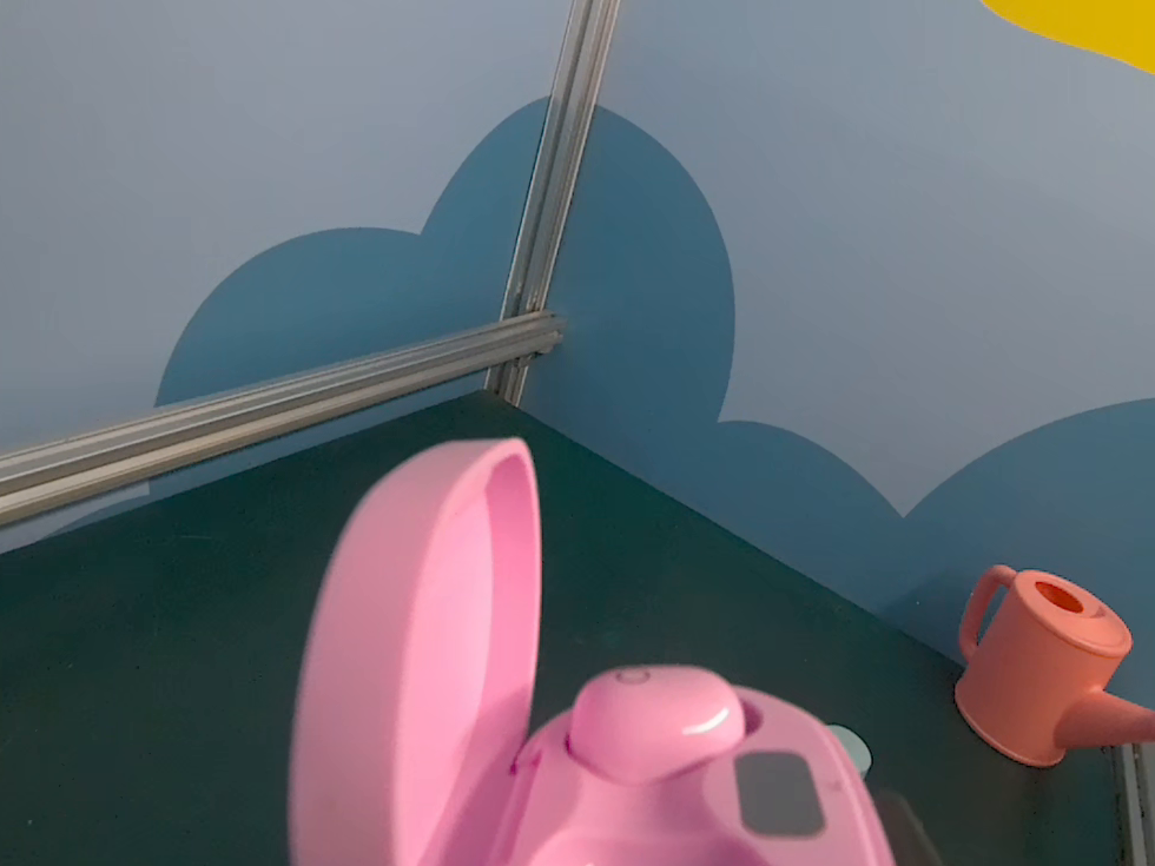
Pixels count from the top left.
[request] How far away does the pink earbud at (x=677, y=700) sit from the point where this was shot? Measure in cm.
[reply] About 8.8 cm
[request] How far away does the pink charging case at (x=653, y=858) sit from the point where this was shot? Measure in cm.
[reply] About 7.5 cm
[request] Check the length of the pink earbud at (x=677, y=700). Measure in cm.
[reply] About 1.9 cm
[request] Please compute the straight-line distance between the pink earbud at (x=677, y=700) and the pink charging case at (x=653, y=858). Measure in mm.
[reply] About 16 mm
